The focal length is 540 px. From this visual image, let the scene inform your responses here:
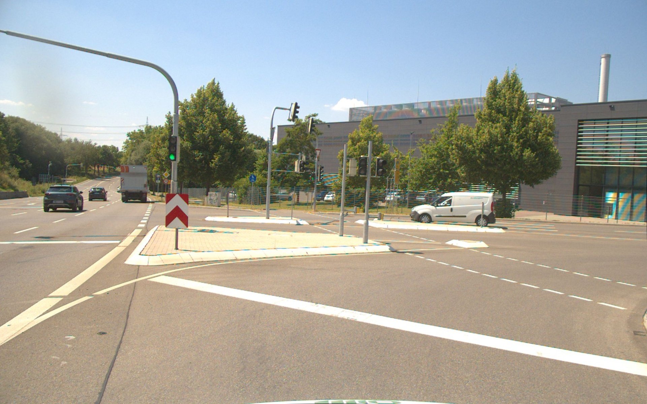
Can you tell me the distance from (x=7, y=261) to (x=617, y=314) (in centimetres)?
1135

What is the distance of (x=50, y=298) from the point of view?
7539mm

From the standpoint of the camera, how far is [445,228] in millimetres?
27368

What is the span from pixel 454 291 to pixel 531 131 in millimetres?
29763

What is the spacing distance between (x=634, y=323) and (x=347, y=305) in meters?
3.98

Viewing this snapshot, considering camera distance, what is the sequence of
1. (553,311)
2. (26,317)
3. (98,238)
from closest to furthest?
(26,317)
(553,311)
(98,238)

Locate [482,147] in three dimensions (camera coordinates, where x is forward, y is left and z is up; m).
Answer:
(37.61, -10.60, 3.37)

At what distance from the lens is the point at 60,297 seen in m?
7.63

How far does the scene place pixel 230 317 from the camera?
22.0 feet

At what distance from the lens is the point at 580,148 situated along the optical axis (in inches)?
2347

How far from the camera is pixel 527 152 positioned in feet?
117

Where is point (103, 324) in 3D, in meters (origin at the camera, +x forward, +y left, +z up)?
(6.20, 2.57, -1.37)

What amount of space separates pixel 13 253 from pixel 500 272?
11446 mm

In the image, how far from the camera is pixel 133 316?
21.6 feet

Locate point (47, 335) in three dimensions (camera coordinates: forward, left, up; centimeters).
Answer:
(569, 294, -136)

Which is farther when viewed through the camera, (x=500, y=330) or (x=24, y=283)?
(x=24, y=283)

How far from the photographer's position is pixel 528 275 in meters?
12.8

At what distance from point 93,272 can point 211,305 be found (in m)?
3.63

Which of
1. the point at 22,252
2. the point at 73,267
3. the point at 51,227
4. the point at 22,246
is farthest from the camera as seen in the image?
the point at 51,227

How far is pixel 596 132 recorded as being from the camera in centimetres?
5782

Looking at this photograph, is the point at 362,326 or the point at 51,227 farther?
the point at 51,227

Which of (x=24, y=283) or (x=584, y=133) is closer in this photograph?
(x=24, y=283)

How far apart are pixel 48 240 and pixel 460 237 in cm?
1573
